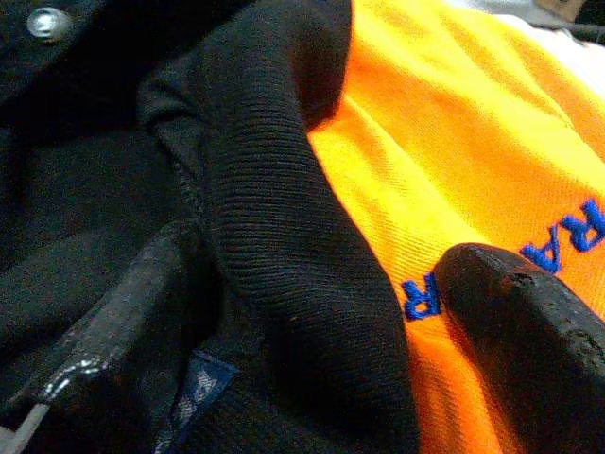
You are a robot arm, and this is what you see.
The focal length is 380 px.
The extra depth of pixel <362, 111> over pixel <463, 436> is 47 millimetres.
The extra depth of pixel <372, 23> over pixel <273, 100> is 54 millimetres.
The extra depth of pixel <411, 60> over pixel <373, 375> is 59 millimetres.
